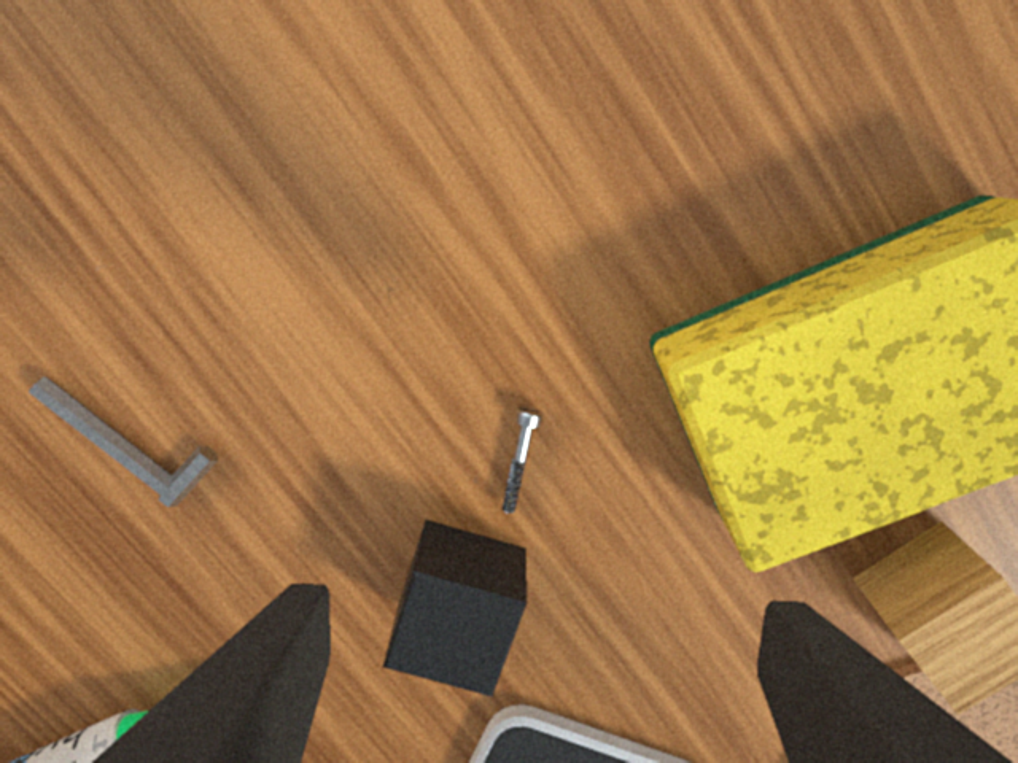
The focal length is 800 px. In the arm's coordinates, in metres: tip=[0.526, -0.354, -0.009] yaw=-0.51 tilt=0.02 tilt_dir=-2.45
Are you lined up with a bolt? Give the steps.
Bolt: at (520, 453)
Going straight down, the gripper lands at: (536, 458)
Offset right in the image: about -0.004 m
Offset up in the image: about 0.003 m
Image right, in the arm's axes = (cos(yaw), sin(yaw)) = (cos(-0.51), sin(-0.51)) = (0.873, -0.488)
Image up, in the arm's axes = (-sin(yaw), cos(yaw)) = (0.488, 0.873)
Move = offset right * image right + offset up * image up = -0.004 * (0.873, -0.488) + 0.003 * (0.488, 0.873) = (-0.002, 0.005) m
New position = tip + move = (0.526, -0.354) + (-0.002, 0.005) = (0.524, -0.349) m
Distance to move = sqrt((-0.002)^2 + 0.005^2) = 0.005 m
Lined up (within 0.02 m)? 0.005 < 0.02, so yes
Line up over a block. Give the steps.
Block: at (458, 609)
Going straight down, the gripper lands at: (536, 458)
Offset right in the image: about -0.018 m
Offset up in the image: about -0.029 m
Image right, in the arm's axes = (cos(yaw), sin(yaw)) = (cos(-0.51), sin(-0.51)) = (0.873, -0.488)
Image up, in the arm's axes = (-sin(yaw), cos(yaw)) = (0.488, 0.873)
Move = offset right * image right + offset up * image up = -0.018 * (0.873, -0.488) + (-0.029) * (0.488, 0.873) = (-0.030, -0.017) m
New position = tip + move = (0.526, -0.354) + (-0.030, -0.017) = (0.496, -0.371) m
Distance to move = sqrt((-0.030)^2 + (-0.017)^2) = 0.034 m
Already lined up (within 0.02 m)? 0.034 >= 0.02, so no
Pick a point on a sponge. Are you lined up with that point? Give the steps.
Sponge: at (856, 383)
Going straight down, the gripper lands at: (536, 458)
Offset right in the image: about 0.069 m
Offset up in the image: about 0.034 m
Image right, in the arm's axes = (cos(yaw), sin(yaw)) = (cos(-0.51), sin(-0.51)) = (0.873, -0.488)
Image up, in the arm's axes = (-sin(yaw), cos(yaw)) = (0.488, 0.873)
Move = offset right * image right + offset up * image up = 0.069 * (0.873, -0.488) + 0.034 * (0.488, 0.873) = (0.077, -0.004) m
New position = tip + move = (0.526, -0.354) + (0.077, -0.004) = (0.603, -0.358) m
Distance to move = sqrt(0.077^2 + (-0.004)^2) = 0.077 m
Lined up (within 0.02 m)? 0.077 >= 0.02, so no
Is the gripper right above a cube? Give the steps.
Cube: at (948, 614)
Going straight down, the gripper lands at: (536, 458)
Offset right in the image: about 0.103 m
Offset up in the image: about -0.025 m
Image right, in the arm's axes = (cos(yaw), sin(yaw)) = (cos(-0.51), sin(-0.51)) = (0.873, -0.488)
Image up, in the arm's axes = (-sin(yaw), cos(yaw)) = (0.488, 0.873)
Move = offset right * image right + offset up * image up = 0.103 * (0.873, -0.488) + (-0.025) * (0.488, 0.873) = (0.078, -0.072) m
New position = tip + move = (0.526, -0.354) + (0.078, -0.072) = (0.604, -0.426) m
Distance to move = sqrt(0.078^2 + (-0.072)^2) = 0.106 m
Lined up (within 0.02 m)? 0.106 >= 0.02, so no
